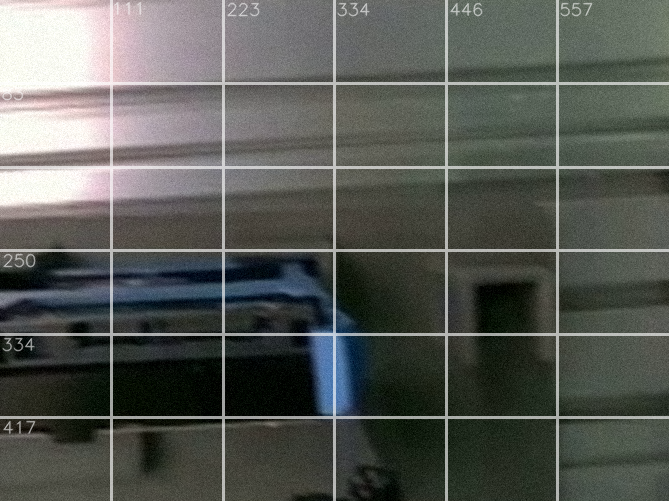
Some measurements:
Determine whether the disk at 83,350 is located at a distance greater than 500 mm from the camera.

no

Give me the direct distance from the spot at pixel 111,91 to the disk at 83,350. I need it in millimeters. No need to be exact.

around 169 mm

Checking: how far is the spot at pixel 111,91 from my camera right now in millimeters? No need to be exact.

around 355 mm

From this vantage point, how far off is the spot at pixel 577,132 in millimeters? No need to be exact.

around 370 mm

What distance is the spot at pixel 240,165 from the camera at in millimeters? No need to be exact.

around 360 mm

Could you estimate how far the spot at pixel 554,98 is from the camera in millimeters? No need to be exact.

around 367 mm

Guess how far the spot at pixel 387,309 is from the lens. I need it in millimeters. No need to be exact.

around 363 mm

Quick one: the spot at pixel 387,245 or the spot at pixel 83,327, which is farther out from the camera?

the spot at pixel 387,245

